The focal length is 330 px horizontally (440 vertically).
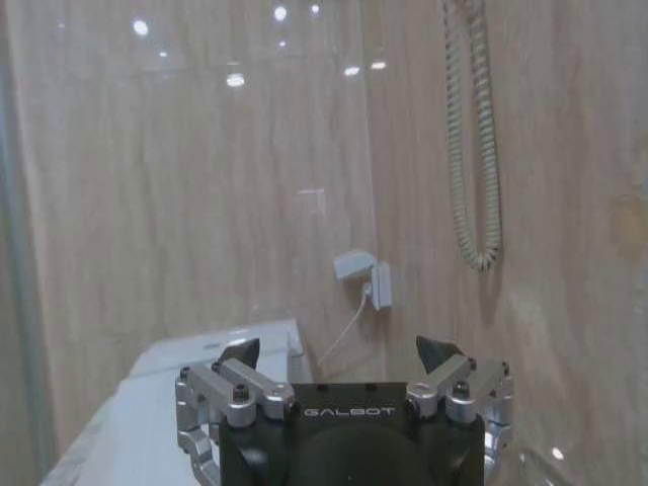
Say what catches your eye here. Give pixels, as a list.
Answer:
- lid [152,415]

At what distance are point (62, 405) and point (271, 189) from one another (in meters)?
0.72

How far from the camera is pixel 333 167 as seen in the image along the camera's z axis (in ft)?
2.98

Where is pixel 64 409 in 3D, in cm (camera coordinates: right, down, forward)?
(-71.4, 33.1, 87.9)

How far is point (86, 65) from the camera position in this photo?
0.86 m

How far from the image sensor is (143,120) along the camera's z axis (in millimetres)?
869

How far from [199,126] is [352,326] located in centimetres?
59.3

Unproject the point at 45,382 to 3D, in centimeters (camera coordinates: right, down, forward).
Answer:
(-75.9, 27.3, 87.2)

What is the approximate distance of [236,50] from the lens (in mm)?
881

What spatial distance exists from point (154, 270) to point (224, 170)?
0.28 meters

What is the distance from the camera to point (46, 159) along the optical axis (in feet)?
2.80

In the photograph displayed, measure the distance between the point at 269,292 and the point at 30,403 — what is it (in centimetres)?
66.7

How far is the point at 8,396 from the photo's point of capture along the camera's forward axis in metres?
0.83

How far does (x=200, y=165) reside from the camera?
0.89 m

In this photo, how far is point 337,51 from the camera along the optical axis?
2.940ft
